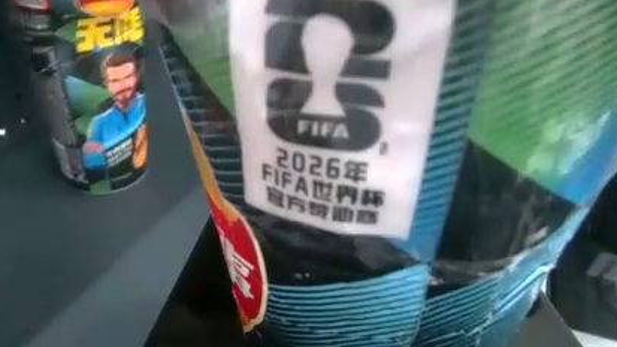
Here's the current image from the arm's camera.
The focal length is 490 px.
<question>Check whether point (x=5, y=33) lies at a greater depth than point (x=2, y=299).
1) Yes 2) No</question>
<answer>1)</answer>
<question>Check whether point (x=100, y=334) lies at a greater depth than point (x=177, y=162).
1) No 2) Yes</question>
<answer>1)</answer>
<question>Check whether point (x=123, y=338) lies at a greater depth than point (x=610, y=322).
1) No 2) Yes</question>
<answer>1)</answer>
